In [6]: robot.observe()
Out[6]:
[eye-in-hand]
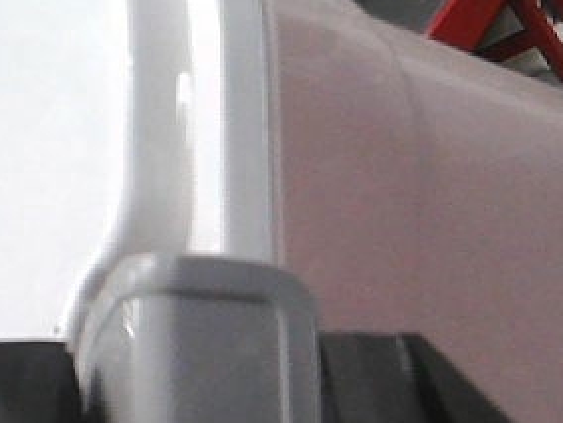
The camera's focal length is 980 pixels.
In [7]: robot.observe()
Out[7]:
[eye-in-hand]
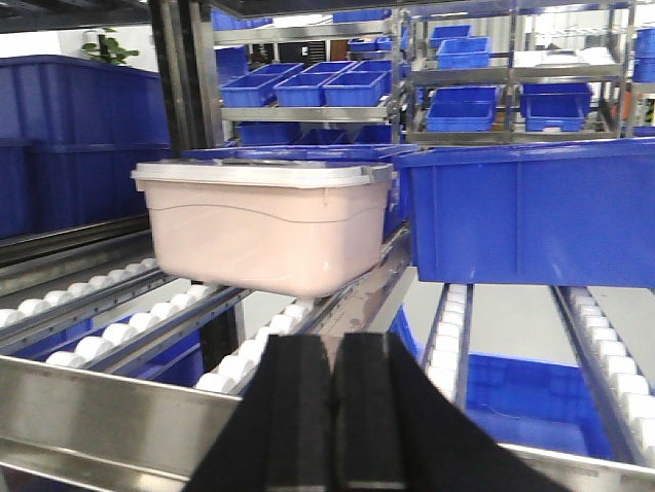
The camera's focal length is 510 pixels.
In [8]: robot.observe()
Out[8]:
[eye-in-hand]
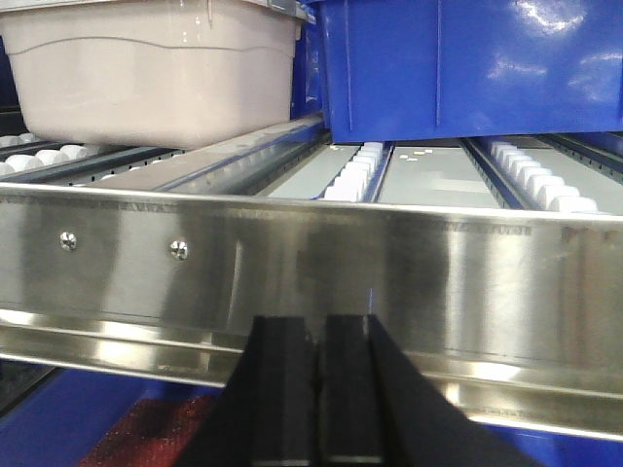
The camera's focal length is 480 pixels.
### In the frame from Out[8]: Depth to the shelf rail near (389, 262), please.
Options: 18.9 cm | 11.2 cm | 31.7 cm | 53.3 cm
18.9 cm

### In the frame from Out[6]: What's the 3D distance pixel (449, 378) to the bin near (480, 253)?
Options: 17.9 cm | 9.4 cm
9.4 cm

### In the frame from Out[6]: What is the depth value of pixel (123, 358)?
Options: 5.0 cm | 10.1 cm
10.1 cm

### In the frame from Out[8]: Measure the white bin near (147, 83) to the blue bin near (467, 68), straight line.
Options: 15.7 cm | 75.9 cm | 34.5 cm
34.5 cm

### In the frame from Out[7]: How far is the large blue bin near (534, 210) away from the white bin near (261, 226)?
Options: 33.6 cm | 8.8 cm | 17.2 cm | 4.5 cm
33.6 cm

